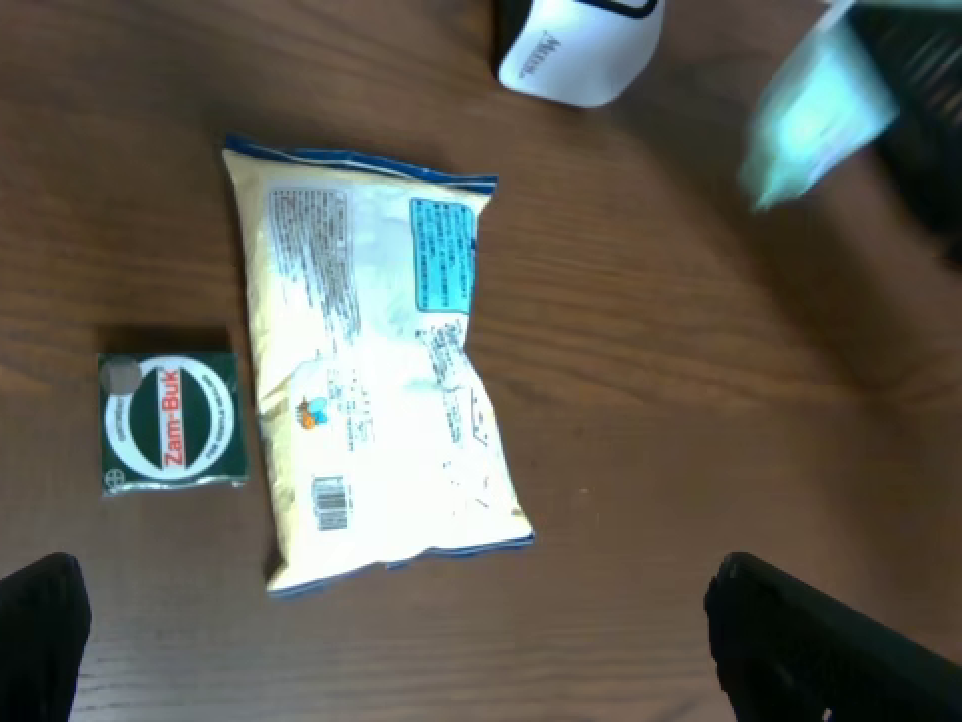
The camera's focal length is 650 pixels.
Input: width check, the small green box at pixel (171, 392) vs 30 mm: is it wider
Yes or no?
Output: Yes.
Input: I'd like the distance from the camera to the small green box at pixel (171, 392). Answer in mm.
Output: 295 mm.
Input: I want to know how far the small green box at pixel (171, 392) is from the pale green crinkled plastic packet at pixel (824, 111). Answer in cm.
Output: 27.9 cm.
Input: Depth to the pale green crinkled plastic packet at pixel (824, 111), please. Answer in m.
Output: 0.224 m.
